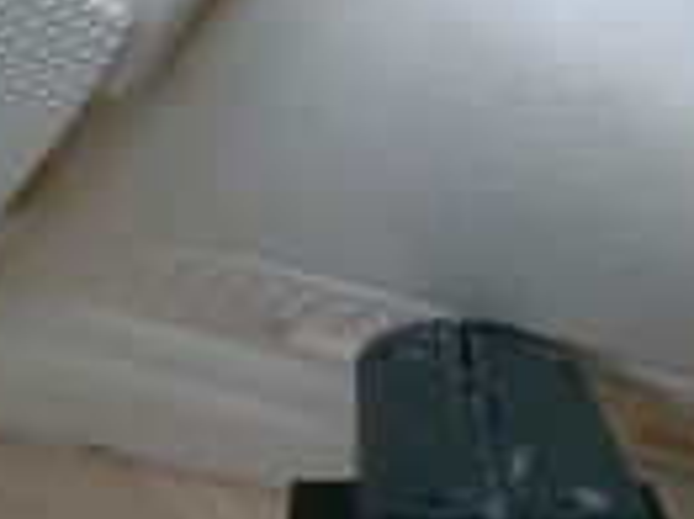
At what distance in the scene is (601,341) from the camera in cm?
9.7

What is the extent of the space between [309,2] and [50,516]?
9.7cm

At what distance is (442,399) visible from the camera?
8.9 cm

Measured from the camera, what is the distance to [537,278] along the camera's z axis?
0.097 m

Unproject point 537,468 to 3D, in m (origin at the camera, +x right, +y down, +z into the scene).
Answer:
(0.013, 0.015, 0.079)

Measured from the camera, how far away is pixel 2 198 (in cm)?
10.4

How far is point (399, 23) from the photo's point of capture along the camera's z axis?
0.296ft

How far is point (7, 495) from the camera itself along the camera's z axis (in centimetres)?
16.4

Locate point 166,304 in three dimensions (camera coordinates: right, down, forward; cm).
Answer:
(-1.9, 0.5, 12.0)

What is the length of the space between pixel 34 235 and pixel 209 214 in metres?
0.023

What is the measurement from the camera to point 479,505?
7.6 cm

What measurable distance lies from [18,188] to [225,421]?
46 mm

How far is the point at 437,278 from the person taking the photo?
0.101 meters

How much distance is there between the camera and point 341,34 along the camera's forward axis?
91mm

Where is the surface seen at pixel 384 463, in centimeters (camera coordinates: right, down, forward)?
(0.3, 1.5, 8.2)

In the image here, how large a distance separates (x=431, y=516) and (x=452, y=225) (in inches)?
1.15
